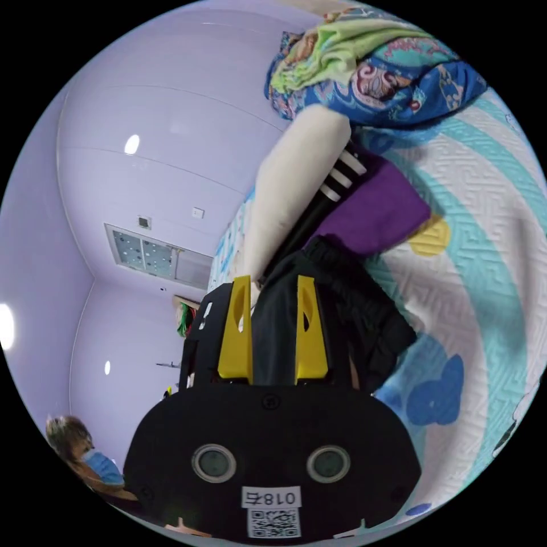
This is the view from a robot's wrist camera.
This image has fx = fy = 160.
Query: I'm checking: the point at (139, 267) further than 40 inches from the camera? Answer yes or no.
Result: yes
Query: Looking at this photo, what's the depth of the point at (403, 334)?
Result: It's 5.2 inches away.
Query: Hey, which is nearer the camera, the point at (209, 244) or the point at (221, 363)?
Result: The closer one is the point at (221, 363).
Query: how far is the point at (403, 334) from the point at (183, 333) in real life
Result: The distance is about 113.7 inches.
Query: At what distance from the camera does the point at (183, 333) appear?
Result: 92.1 inches, roughly.
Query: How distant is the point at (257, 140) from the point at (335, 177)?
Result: Somewhere around 40.4 inches.
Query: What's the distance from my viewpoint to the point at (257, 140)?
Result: 31.8 inches or so.
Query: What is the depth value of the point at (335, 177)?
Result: The depth is 6.3 inches.
